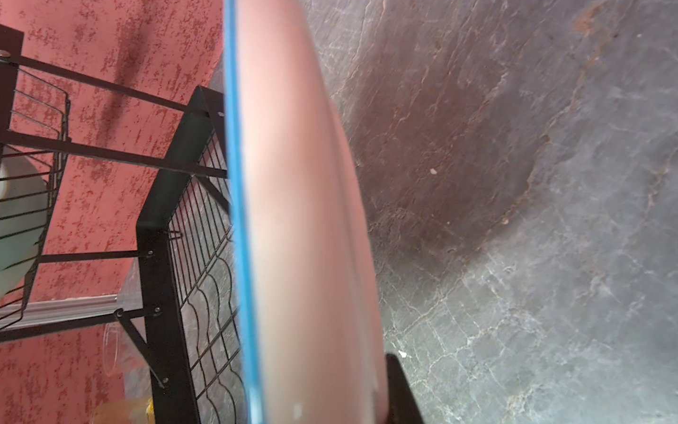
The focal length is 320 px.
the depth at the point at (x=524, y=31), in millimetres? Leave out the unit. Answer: 206
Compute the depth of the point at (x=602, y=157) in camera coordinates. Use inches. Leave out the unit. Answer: 7
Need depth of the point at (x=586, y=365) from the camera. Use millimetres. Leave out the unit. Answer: 178
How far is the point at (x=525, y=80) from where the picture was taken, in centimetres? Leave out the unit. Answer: 20
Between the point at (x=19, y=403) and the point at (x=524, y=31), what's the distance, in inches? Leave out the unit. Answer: 41
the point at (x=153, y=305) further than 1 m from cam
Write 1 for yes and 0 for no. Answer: 0
